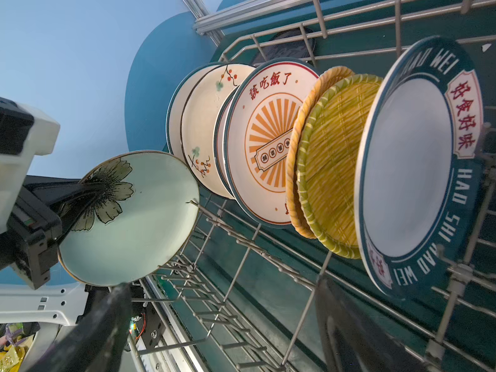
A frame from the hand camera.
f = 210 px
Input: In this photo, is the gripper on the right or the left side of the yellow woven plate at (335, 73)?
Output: left
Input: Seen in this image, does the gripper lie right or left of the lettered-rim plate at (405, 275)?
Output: left
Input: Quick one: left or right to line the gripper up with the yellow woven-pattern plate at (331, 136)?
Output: right
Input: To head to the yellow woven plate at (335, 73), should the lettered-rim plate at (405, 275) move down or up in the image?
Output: up
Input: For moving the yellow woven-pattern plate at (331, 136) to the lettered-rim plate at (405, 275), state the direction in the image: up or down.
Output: down
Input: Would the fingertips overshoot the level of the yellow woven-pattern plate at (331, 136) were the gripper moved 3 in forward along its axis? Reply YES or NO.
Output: NO
